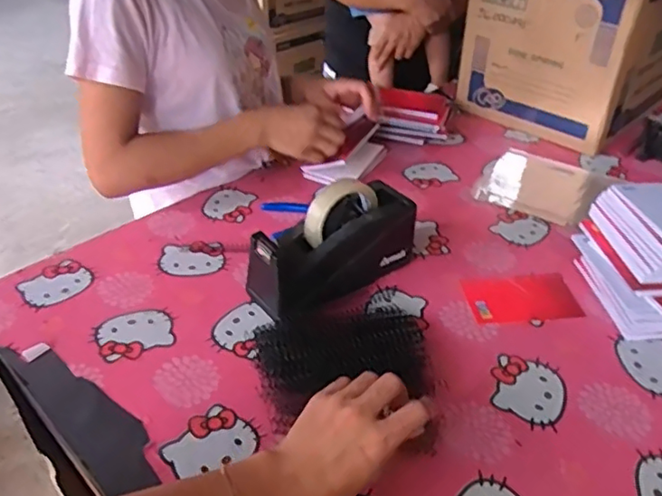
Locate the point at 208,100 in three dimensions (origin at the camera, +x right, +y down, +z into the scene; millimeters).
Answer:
(-173, -209, 847)

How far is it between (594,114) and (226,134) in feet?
1.989

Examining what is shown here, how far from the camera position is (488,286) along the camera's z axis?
2.448 feet

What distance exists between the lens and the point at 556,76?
1.020 m

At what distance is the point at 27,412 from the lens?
0.591 meters

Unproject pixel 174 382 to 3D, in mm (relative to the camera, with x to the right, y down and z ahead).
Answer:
(-158, 136, 604)

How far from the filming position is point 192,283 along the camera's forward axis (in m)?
0.740

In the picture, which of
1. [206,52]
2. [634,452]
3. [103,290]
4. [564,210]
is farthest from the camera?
[564,210]

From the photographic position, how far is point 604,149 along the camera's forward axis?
3.484 feet

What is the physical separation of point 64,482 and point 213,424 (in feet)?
0.454

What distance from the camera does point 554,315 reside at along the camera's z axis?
0.704 metres

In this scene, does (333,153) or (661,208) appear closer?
(661,208)

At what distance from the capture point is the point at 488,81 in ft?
3.649

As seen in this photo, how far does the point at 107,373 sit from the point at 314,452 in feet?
0.890

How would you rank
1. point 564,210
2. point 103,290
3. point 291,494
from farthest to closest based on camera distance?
point 564,210, point 103,290, point 291,494

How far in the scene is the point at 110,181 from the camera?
0.805 m

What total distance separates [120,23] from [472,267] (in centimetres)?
54.7

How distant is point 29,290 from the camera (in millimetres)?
715

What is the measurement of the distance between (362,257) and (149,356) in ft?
0.844

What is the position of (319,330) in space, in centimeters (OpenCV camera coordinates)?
(-1.2, 8.7, 62.7)

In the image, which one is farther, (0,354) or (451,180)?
(451,180)

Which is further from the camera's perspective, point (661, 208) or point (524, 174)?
point (524, 174)

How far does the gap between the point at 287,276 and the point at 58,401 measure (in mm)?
265
